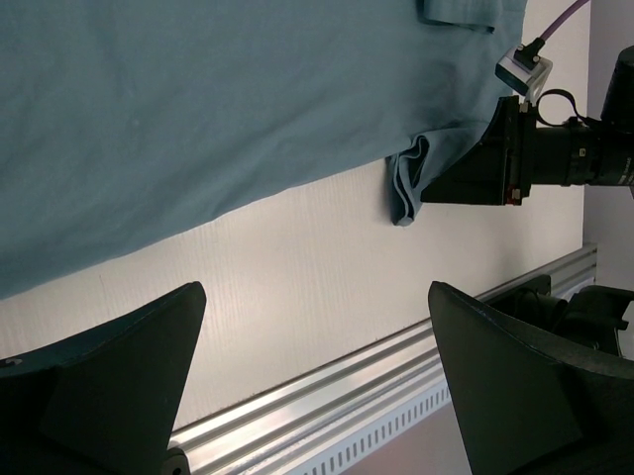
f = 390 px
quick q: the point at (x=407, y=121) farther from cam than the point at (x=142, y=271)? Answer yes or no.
Yes
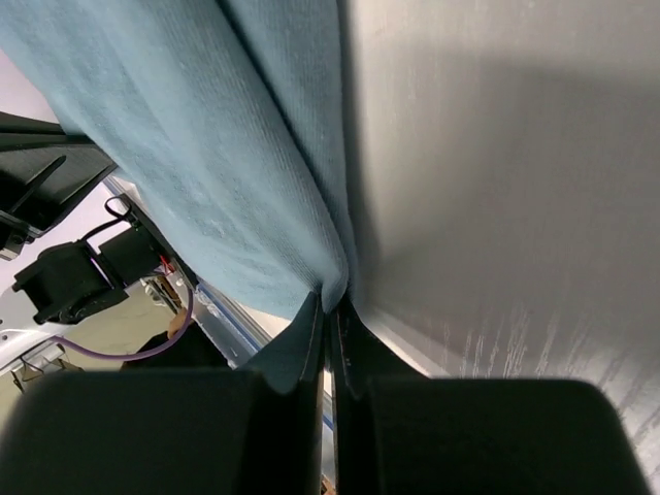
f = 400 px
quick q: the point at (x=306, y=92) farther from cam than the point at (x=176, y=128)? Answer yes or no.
No
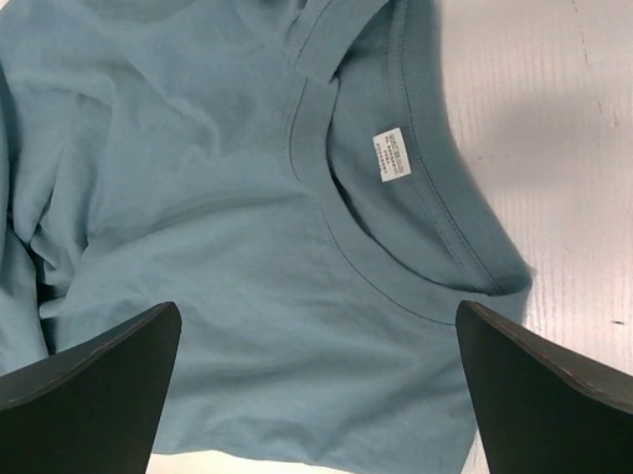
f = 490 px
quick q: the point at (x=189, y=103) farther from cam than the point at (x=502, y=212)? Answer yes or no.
Yes
